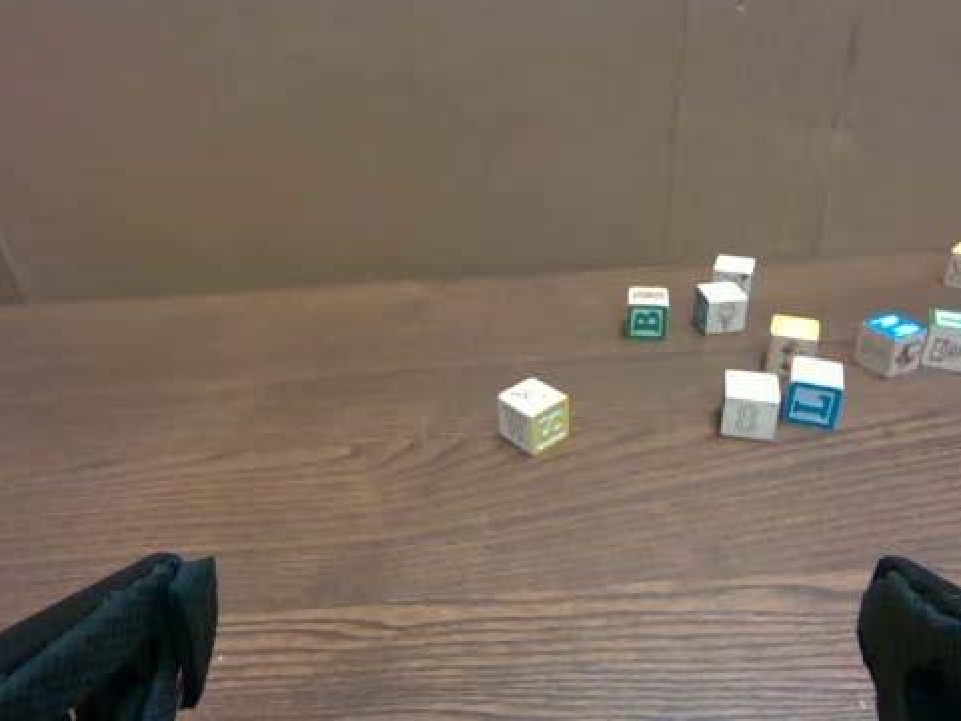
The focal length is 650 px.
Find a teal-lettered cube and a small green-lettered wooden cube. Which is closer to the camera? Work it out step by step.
Teal-lettered cube: pixel (645, 299), depth ≈ 48.7 cm
Small green-lettered wooden cube: pixel (953, 343), depth ≈ 43.2 cm
Compare the depths: 43.2 < 48.7
Closer: small green-lettered wooden cube
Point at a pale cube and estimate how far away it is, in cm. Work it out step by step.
Position in the image: (753, 389)
Edges: (747, 438), (754, 372)
Size in pixels = √((754 − 747)² + (438 − 372)²) = 66 px
Real size ≈ 3.9 cm
Depth = focal length × real size / size in pixels = 650 × 3.9 / 66 = 38.4 cm
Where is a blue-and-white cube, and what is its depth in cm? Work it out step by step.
Position in the image: (815, 391)
Edges: (809, 423), (820, 360)
Size in pixels = √((820 − 809)² + (423 − 360)²) = 64 px
Real size ≈ 3.9 cm
Depth = focal length × real size / size in pixels = 650 × 3.9 / 64 = 39.6 cm
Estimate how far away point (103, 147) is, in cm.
56.4
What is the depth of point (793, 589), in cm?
29.0
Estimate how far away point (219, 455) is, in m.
0.40
